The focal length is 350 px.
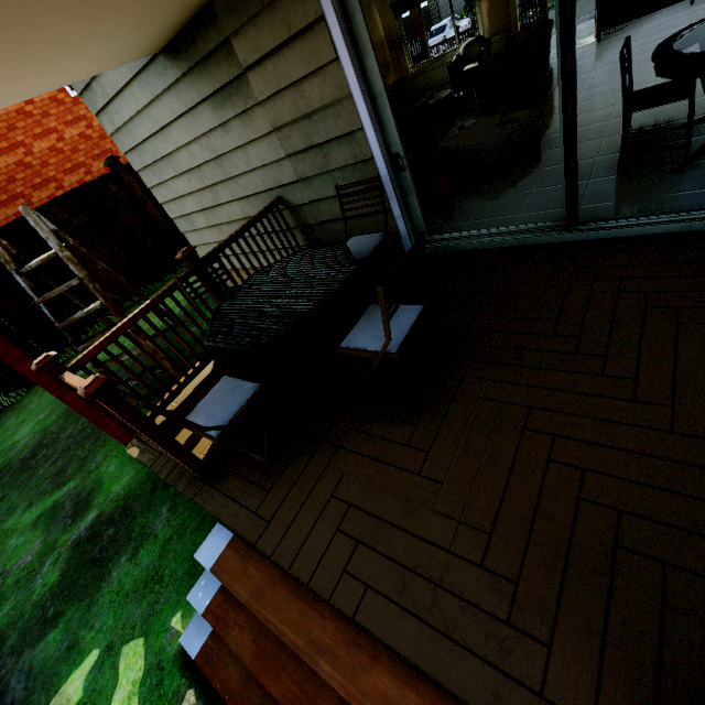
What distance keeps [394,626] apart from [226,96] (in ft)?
14.6

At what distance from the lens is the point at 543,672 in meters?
1.20

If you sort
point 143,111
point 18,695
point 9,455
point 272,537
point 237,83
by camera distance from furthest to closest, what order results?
point 9,455 > point 143,111 > point 237,83 > point 18,695 > point 272,537

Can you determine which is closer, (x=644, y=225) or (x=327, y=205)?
(x=644, y=225)

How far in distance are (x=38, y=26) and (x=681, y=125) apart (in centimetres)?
500

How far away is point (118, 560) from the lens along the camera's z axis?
2814 mm

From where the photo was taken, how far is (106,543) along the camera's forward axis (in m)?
3.00

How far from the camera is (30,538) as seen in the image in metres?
3.47

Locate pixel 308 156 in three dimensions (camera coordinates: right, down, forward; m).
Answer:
(-0.43, -1.95, 3.52)

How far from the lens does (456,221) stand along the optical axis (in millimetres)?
3818

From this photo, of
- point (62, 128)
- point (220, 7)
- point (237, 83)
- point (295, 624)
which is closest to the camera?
point (295, 624)

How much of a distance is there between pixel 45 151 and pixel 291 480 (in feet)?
44.9

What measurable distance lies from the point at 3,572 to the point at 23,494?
43.7 inches

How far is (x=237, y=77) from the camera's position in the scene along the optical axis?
330 cm

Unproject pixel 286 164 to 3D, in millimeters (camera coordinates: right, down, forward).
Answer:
(-694, -1988, 3730)

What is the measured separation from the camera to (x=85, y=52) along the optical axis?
2.55 m

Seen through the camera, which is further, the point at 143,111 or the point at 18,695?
the point at 143,111

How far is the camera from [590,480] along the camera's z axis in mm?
1551

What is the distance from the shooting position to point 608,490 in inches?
59.0

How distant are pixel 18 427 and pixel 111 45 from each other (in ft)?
18.9

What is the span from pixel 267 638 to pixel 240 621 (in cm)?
20

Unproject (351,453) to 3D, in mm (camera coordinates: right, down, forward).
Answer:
(-3, 622, 2174)

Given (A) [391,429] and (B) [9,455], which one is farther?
(B) [9,455]
